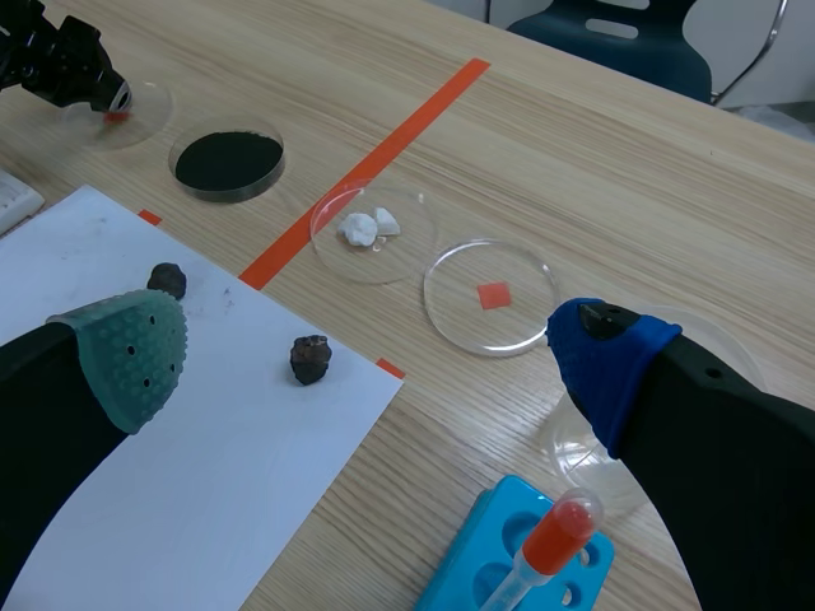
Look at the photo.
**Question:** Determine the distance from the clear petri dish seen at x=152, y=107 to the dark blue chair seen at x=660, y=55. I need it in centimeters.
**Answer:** 82

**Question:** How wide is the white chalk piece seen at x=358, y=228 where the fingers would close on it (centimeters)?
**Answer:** 3

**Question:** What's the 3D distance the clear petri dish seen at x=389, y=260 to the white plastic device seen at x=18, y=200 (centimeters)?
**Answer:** 28

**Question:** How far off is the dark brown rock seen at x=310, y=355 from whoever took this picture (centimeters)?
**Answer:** 29

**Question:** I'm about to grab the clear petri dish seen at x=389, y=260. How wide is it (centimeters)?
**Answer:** 9

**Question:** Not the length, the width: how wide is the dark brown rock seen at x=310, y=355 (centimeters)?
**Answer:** 2

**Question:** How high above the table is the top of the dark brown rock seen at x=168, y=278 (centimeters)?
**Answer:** 2

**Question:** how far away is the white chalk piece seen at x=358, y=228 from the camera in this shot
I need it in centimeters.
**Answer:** 35

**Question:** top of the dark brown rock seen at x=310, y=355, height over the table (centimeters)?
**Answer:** 2

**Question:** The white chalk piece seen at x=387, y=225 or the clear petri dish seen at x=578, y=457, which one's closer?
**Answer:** clear petri dish

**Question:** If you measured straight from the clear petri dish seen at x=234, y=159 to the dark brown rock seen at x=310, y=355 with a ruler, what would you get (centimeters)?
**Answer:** 20

